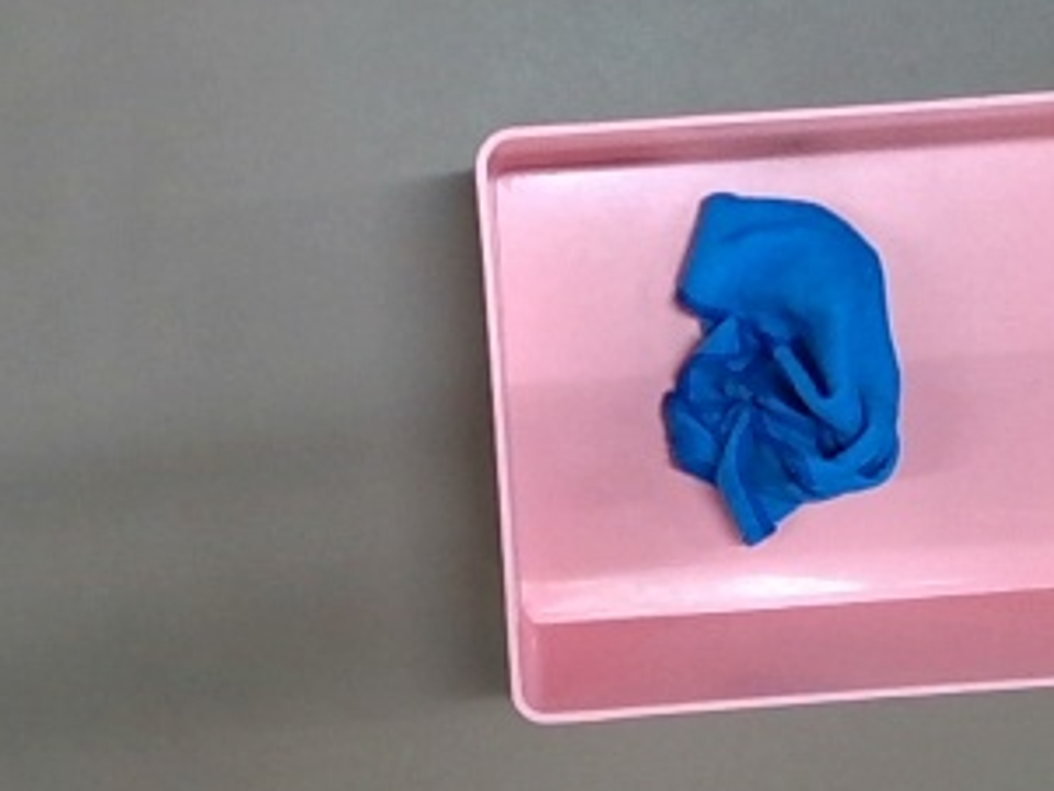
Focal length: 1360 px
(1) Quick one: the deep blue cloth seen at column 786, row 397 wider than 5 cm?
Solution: yes
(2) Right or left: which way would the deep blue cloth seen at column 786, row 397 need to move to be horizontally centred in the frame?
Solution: left
